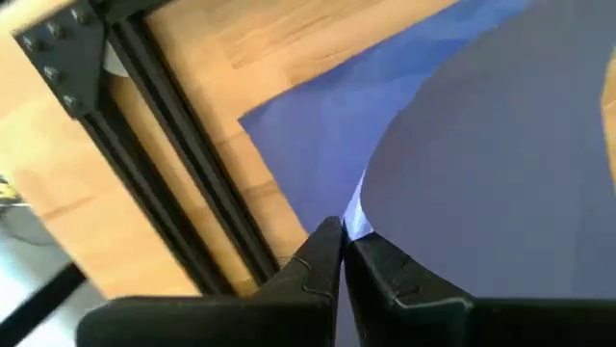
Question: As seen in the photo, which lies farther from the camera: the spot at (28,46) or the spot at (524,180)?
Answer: It would be the spot at (524,180).

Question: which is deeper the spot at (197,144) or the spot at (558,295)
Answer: the spot at (558,295)

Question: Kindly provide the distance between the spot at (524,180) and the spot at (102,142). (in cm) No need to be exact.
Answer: Just about 31 cm.

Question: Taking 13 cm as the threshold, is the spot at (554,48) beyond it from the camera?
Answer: Yes

